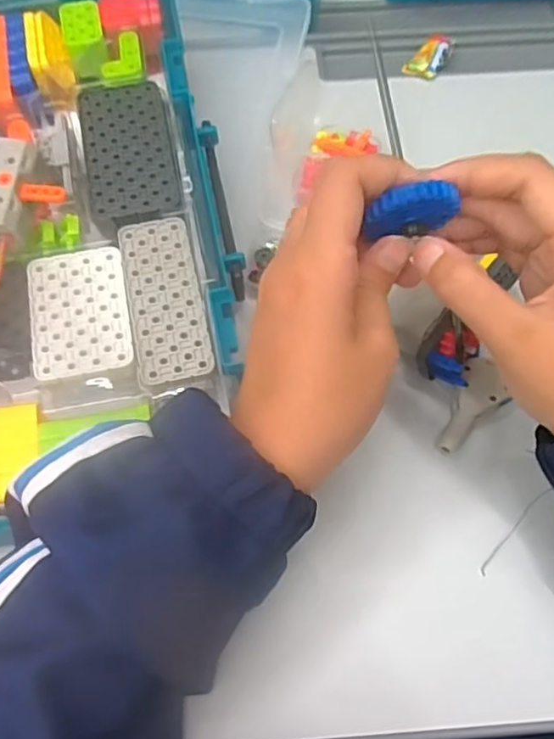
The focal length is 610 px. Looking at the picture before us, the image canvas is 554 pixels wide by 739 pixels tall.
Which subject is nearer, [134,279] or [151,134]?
[134,279]

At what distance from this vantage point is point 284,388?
0.774 ft

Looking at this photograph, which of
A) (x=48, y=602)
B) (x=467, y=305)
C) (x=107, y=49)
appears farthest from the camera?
(x=107, y=49)

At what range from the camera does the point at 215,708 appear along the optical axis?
10.60 inches

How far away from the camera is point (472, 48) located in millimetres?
506

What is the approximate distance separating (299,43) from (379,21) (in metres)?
0.101

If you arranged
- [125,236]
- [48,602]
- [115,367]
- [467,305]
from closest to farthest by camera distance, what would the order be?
[48,602] → [467,305] → [115,367] → [125,236]

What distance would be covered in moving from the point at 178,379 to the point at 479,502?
0.170m

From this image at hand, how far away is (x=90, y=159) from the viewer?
383 millimetres

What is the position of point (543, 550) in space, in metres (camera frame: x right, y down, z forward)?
(0.139, 0.095, 0.302)

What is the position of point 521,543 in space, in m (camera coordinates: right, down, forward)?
(0.128, 0.091, 0.303)

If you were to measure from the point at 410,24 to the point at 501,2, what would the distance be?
0.073m

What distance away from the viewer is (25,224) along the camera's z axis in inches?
13.66

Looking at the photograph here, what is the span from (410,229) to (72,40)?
0.964 ft

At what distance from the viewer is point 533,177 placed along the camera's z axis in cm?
24.0

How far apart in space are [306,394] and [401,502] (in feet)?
0.389

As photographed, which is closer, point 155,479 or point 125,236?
point 155,479

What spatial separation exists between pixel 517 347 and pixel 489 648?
15.5 cm

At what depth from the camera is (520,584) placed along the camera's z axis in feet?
0.962

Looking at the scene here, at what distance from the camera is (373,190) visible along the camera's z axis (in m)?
0.246

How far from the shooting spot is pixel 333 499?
0.321 m

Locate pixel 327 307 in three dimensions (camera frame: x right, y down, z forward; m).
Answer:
(0.019, -0.021, 0.234)

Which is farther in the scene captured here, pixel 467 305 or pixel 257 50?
pixel 257 50
